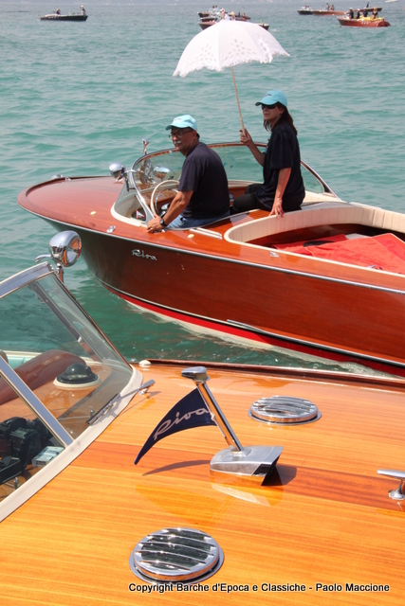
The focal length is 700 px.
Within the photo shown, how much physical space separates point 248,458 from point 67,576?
2.07 feet

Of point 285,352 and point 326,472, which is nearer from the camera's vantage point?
point 326,472

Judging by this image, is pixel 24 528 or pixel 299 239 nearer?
pixel 24 528

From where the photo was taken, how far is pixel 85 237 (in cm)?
613

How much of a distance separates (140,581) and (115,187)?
5.63 m

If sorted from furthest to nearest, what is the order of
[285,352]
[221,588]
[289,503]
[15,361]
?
[285,352], [15,361], [289,503], [221,588]

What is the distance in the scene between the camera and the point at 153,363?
321 cm

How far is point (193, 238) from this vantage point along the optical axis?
527 centimetres

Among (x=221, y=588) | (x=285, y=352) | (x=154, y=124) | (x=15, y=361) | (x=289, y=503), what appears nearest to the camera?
(x=221, y=588)

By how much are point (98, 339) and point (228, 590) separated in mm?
1295

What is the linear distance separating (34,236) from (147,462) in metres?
6.71

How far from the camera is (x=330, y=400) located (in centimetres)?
269

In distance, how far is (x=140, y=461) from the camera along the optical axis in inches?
85.4

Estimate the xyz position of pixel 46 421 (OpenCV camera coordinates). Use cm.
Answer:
(-49, 37, 218)

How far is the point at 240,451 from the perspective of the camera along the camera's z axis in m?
2.11

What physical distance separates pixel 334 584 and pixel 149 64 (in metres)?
24.8

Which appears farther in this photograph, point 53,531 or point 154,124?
point 154,124

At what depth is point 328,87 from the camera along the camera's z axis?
19.3 meters

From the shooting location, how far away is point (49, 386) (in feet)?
7.68

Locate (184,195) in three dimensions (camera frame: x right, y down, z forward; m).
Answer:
(-0.13, -0.79, 5.11)

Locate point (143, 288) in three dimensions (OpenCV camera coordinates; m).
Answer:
(-0.49, -0.12, 5.79)

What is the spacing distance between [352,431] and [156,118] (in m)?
13.6

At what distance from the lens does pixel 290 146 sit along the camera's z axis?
5.25m
